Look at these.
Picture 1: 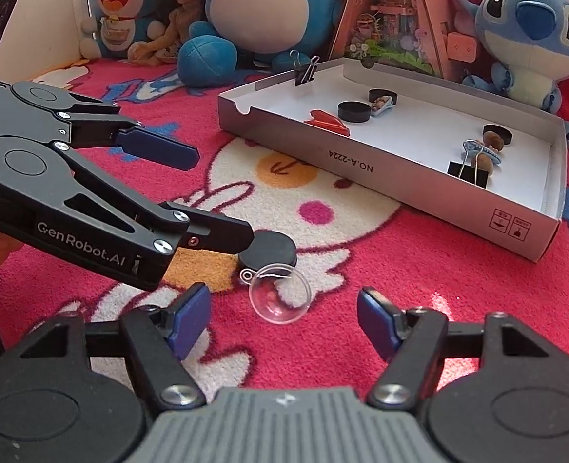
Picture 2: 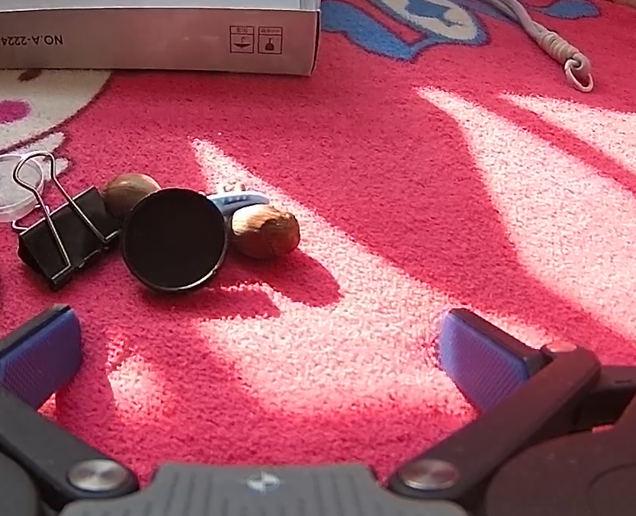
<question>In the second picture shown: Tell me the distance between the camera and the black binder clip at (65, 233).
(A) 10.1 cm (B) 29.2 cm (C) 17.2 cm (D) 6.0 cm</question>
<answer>(C) 17.2 cm</answer>
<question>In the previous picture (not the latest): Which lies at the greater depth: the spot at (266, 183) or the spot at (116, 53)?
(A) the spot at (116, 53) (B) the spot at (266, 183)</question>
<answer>(A) the spot at (116, 53)</answer>
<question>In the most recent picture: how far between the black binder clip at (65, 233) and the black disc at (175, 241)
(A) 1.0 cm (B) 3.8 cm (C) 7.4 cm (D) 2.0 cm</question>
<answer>(B) 3.8 cm</answer>
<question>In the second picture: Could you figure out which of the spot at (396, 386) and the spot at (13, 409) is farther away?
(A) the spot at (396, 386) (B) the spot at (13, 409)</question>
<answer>(A) the spot at (396, 386)</answer>
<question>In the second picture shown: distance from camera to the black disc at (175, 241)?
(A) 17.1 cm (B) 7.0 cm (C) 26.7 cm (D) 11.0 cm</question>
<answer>(A) 17.1 cm</answer>
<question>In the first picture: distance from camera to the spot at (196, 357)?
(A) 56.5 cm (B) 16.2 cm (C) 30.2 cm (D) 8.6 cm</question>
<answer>(B) 16.2 cm</answer>
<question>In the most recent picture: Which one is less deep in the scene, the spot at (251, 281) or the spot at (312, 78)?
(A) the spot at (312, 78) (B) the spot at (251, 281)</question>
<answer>(B) the spot at (251, 281)</answer>
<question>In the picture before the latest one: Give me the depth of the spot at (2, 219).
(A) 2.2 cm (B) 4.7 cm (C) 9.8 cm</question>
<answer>(C) 9.8 cm</answer>
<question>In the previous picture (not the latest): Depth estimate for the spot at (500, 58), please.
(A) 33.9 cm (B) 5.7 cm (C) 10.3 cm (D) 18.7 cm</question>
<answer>(A) 33.9 cm</answer>
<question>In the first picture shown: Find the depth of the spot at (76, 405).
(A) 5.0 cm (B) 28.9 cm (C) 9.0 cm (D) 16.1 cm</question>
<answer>(A) 5.0 cm</answer>
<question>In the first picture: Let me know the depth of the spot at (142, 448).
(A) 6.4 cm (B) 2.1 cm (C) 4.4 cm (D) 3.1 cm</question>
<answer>(C) 4.4 cm</answer>
